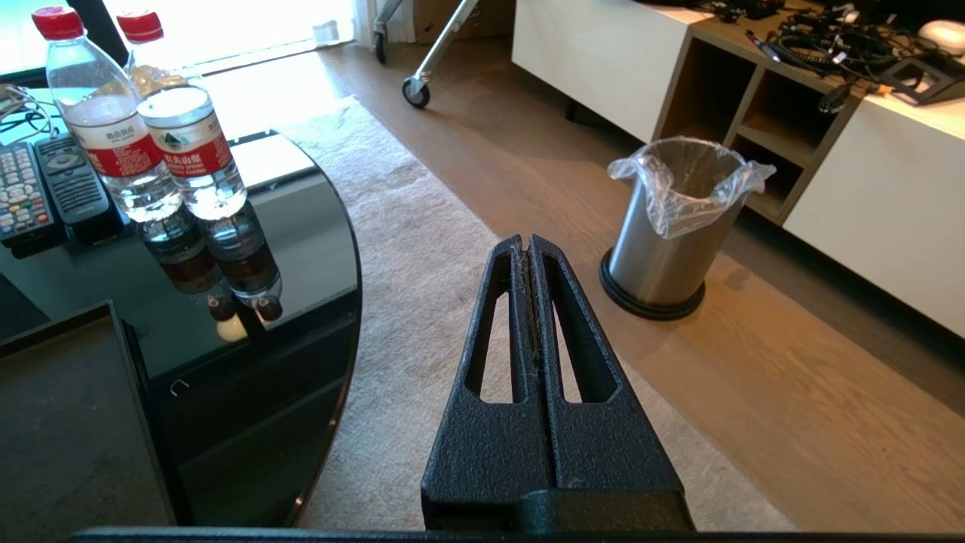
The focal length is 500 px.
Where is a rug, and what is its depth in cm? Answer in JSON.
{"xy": [427, 242], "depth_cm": 117.6}
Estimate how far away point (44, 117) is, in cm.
66.1
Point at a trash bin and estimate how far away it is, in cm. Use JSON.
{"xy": [695, 179], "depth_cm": 97.7}
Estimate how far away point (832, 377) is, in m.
0.953
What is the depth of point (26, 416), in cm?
38.3
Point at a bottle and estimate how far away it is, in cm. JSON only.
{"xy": [92, 89], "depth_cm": 45.1}
